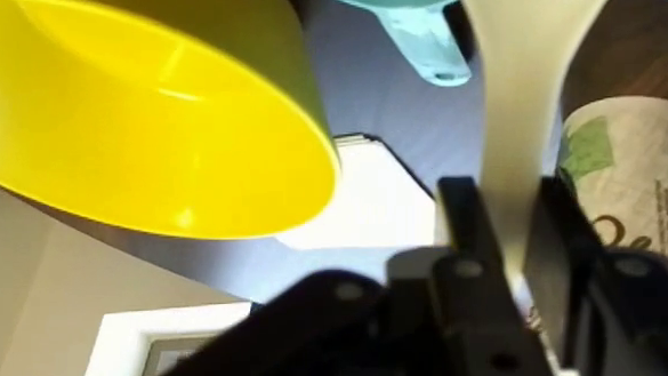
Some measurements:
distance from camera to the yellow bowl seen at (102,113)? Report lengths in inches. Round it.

15 inches

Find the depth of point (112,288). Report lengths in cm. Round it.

174 centimeters

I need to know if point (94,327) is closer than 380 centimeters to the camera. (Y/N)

Y

